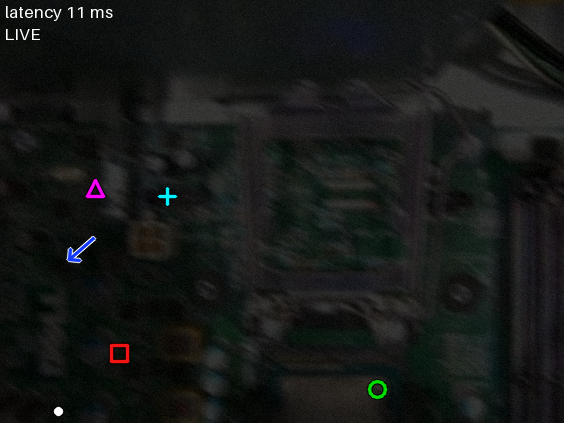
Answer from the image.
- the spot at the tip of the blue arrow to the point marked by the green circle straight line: 0.098 metres
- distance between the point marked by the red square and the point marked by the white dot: 0.025 metres
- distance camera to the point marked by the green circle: 0.153 metres
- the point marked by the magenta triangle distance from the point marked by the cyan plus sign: 0.023 metres
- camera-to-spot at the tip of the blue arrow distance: 0.167 metres
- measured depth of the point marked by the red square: 0.166 metres
